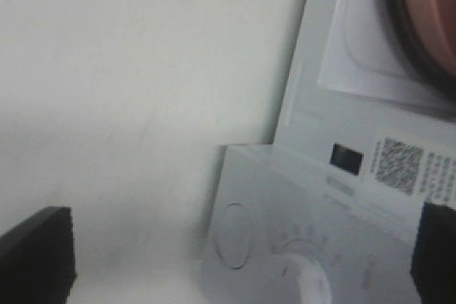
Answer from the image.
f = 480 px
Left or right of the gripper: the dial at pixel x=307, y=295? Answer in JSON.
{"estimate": "right"}
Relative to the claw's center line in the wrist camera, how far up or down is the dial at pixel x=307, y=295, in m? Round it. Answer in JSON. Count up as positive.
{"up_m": -0.07}
